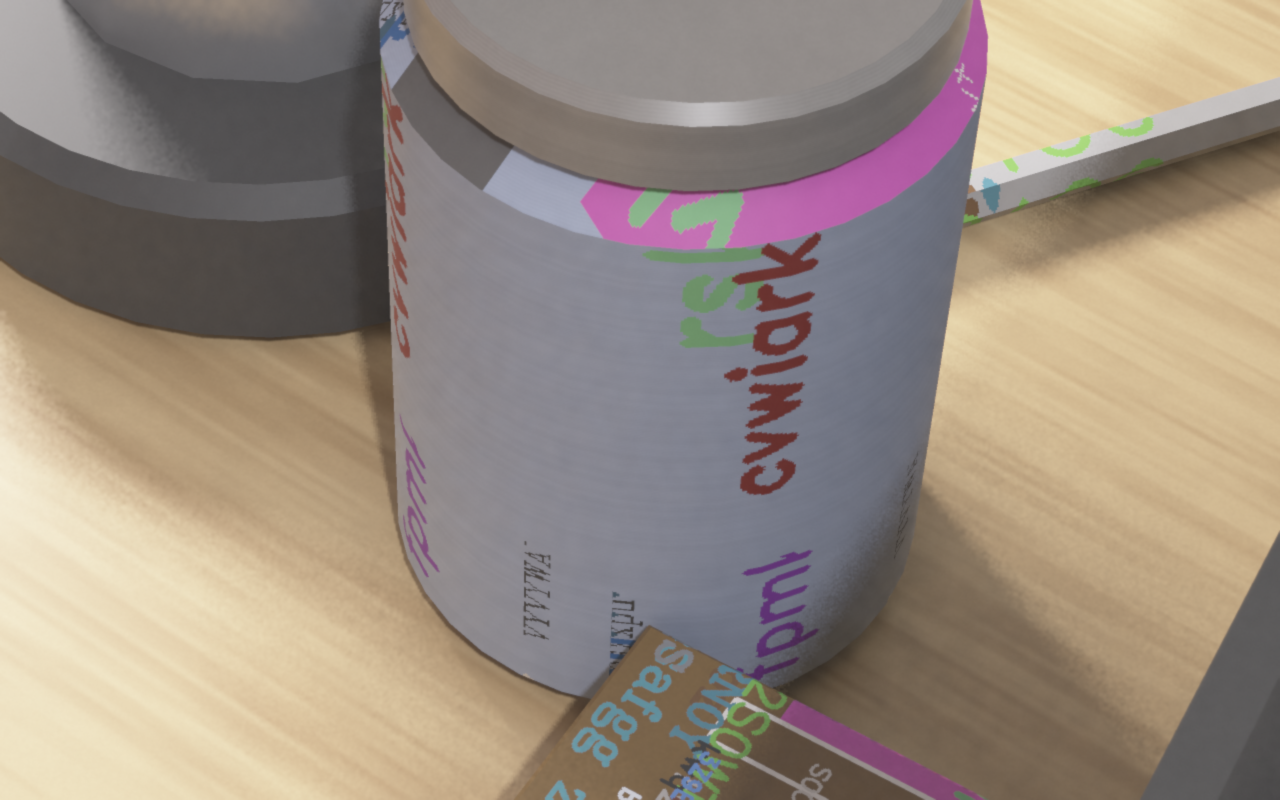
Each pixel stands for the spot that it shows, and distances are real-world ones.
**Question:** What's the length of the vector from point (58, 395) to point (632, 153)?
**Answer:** 15.7 cm

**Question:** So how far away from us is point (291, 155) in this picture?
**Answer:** 50.3 cm

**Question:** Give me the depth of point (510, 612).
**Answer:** 46.6 cm

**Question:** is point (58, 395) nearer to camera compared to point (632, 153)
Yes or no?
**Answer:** No

